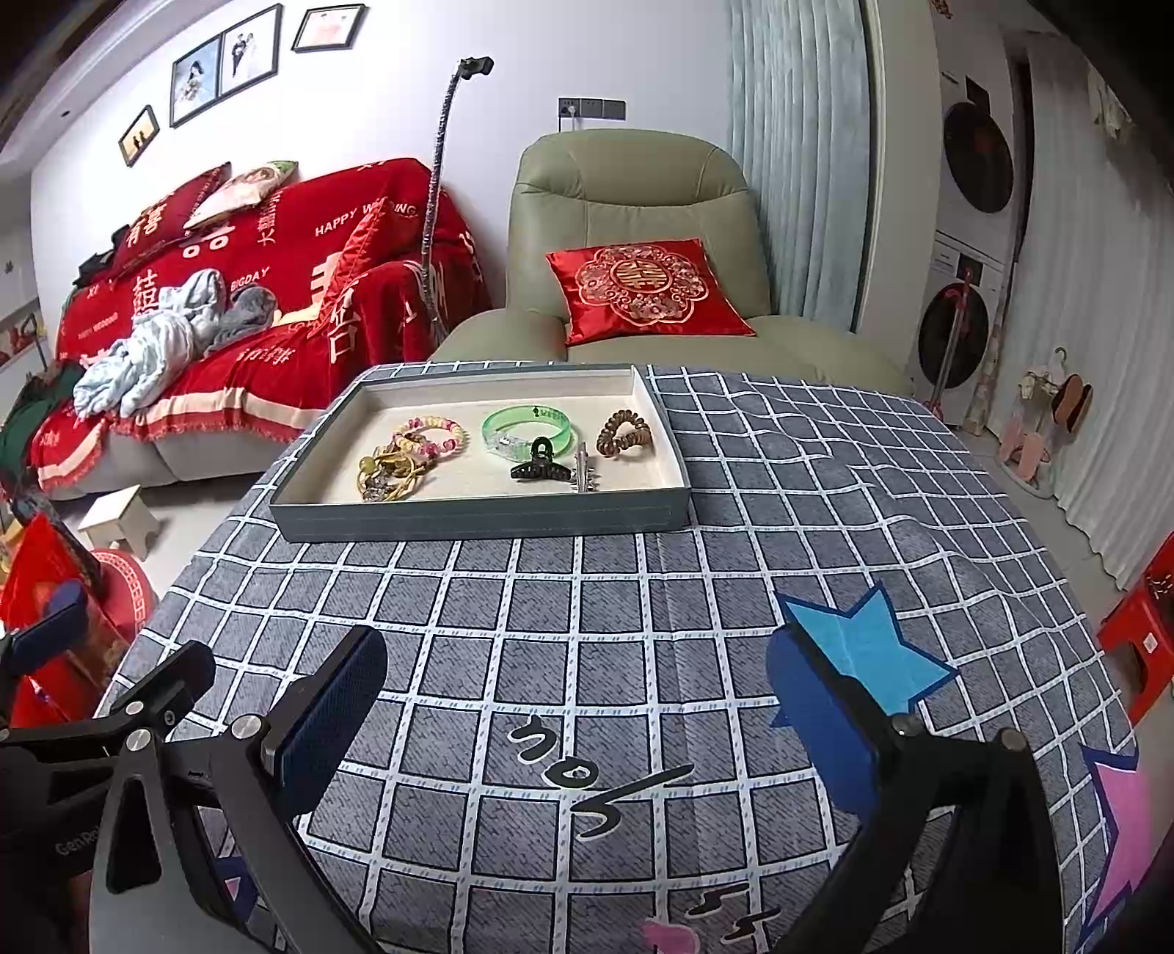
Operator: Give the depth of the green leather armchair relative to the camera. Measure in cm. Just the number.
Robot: 106.9
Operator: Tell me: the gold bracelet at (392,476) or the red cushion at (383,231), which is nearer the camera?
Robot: gold bracelet
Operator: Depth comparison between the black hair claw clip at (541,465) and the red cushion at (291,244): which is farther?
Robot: red cushion
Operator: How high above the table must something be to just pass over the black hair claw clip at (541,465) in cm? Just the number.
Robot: 2.0
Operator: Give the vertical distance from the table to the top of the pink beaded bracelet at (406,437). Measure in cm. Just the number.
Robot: 2.2
